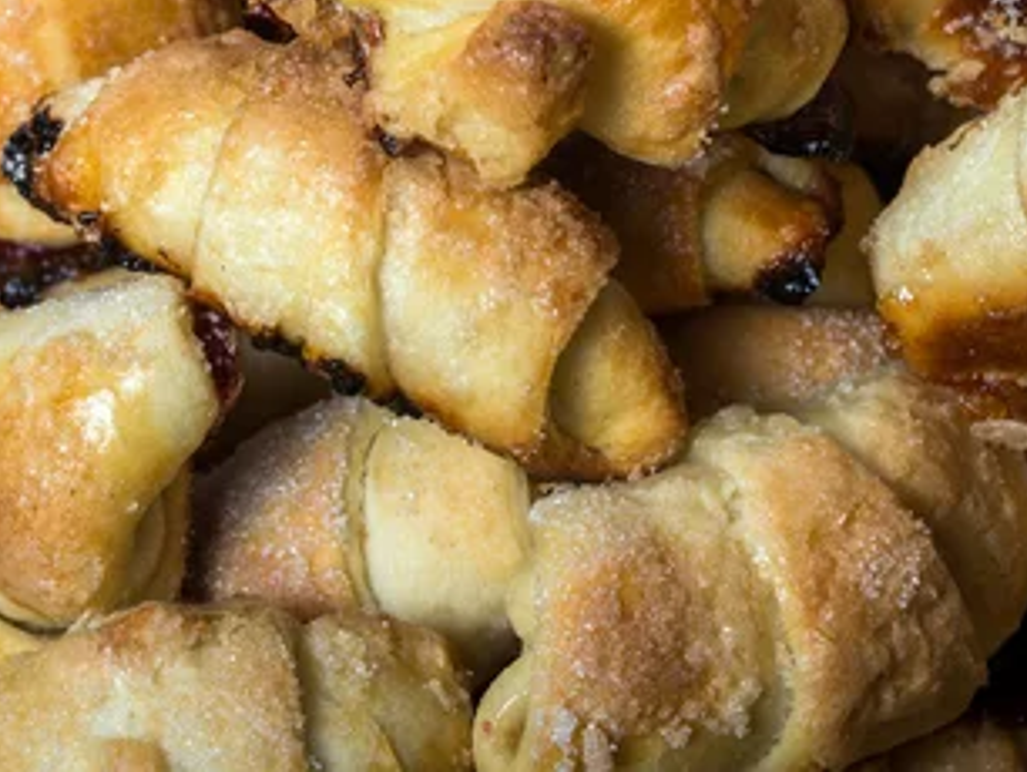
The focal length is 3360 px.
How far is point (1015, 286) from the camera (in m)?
0.35
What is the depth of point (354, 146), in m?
0.34
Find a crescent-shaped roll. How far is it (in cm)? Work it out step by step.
Location: (360, 250)
Endpoints: (65, 95), (682, 424)
Span in the image = sqrt((682 - 65)^2 + (424 - 95)^2) = 699 px
Real span: about 7.0 cm
Depth = focal length * real span / span in the image = 3360 * 7.0 / 699 = 33.6 cm
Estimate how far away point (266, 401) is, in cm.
38.0
